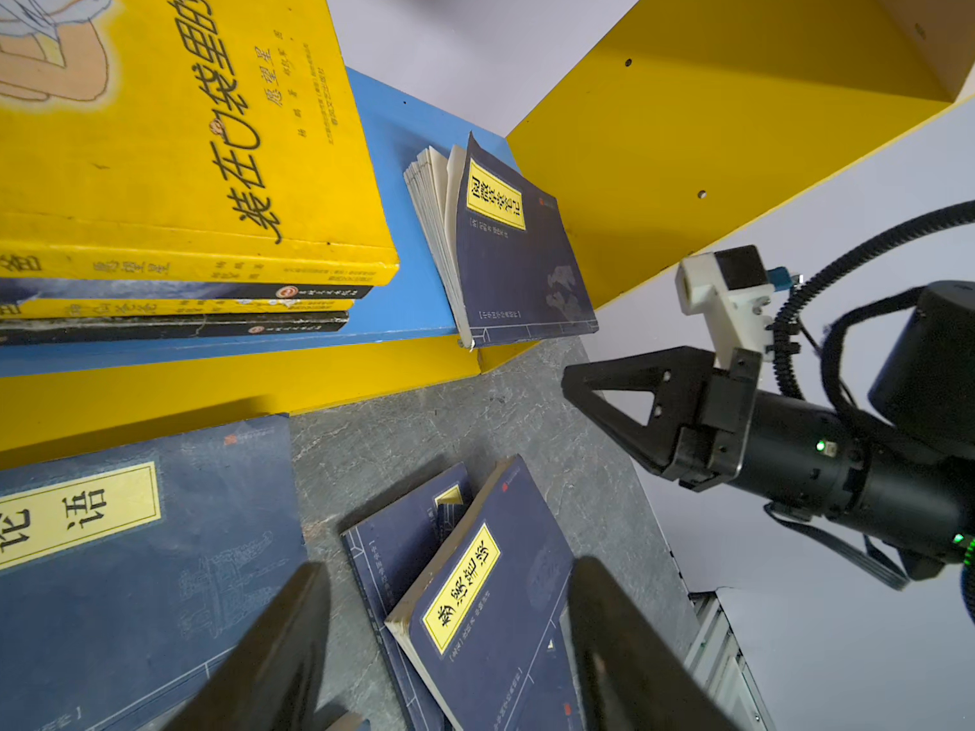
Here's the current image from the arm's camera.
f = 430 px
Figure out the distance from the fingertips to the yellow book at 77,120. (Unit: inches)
Approx. 5.9 inches

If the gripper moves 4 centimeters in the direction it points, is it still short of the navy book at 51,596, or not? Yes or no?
Yes

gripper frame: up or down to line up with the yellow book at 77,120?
Up

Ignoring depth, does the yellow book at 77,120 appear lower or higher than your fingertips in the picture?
Higher

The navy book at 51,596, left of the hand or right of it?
Left

